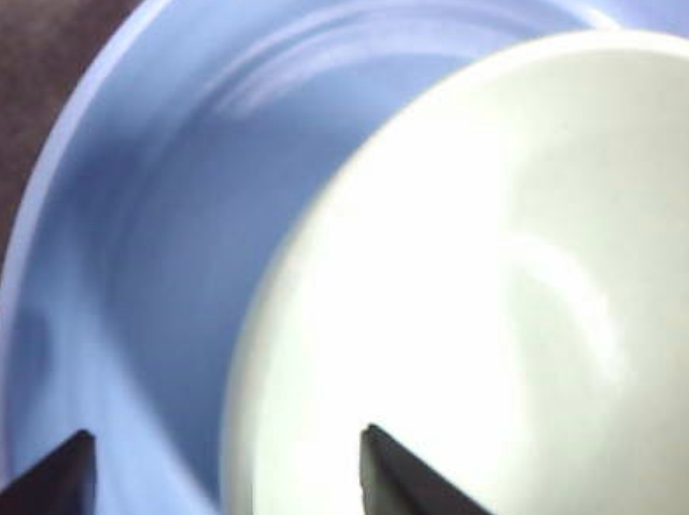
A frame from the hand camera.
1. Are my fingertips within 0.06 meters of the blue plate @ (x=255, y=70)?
No
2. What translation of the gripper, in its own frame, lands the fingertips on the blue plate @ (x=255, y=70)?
0.004 meters right, 0.050 meters up, 0.063 meters forward
